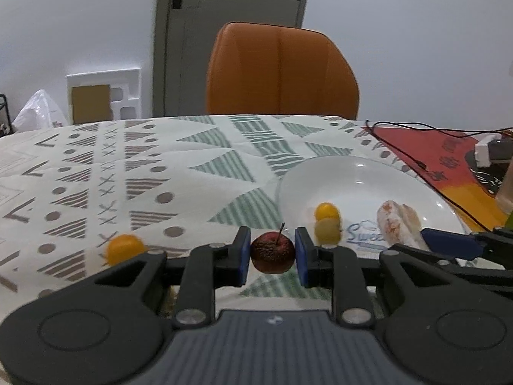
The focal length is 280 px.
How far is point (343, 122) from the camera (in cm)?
54.2
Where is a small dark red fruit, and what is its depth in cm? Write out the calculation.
Position in the image: (272, 251)
Opposite edges: (272, 231), (272, 273)
Apparent size = 273 - 231 = 42 px
Physical size ≈ 2.1 cm
Depth = focal length × physical size / apparent size = 280 × 2.1 / 42 = 14.0 cm
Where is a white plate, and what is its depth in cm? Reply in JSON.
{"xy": [356, 184], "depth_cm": 33.4}
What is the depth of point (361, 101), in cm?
124.8
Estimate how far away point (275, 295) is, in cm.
20.7
